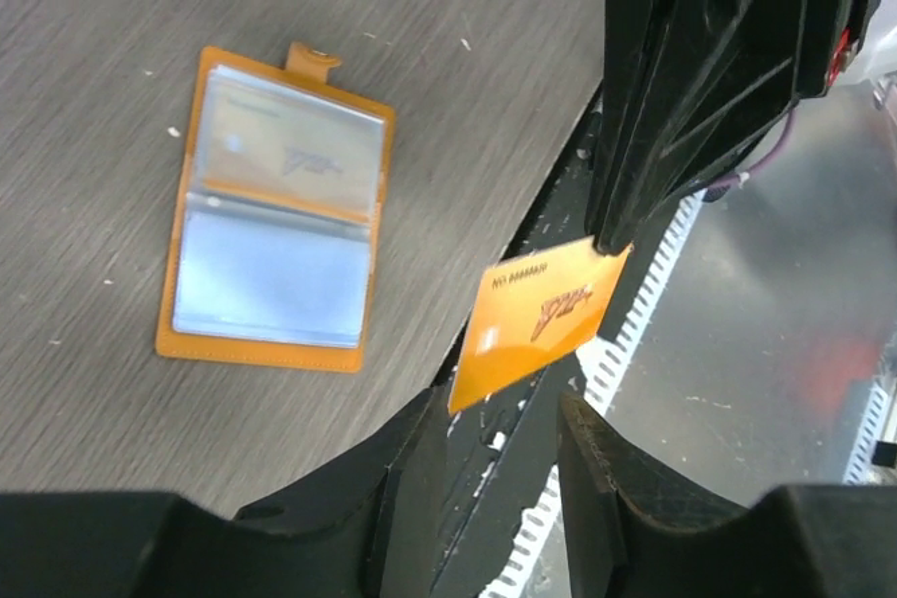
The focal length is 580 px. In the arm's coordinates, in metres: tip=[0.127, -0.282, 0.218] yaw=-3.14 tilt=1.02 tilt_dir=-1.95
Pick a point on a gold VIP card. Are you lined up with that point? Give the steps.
Gold VIP card: at (545, 289)
Going straight down, the gripper lands at: (309, 370)
Gap right in the image ≈ 0.031 m
Gap up in the image ≈ 0.031 m
Image right, in the arm's axes = (cos(yaw), sin(yaw)) = (cos(-3.14), sin(-3.14)) = (-1.000, -0.002)
Image up, in the arm's axes = (-sin(yaw), cos(yaw)) = (0.002, -1.000)
Move = gap right · image right + gap up · image up = 0.031 · (-1.000, -0.002) + 0.031 · (0.002, -1.000) = (-0.031, -0.031) m
Target = tip + move = (0.127, -0.282) + (-0.031, -0.031) = (0.096, -0.313) m
Length of the move = √((-0.031)² + (-0.031)²) = 0.044 m
Lined up (within 0.02 m)? 0.044 ≥ 0.02, so no
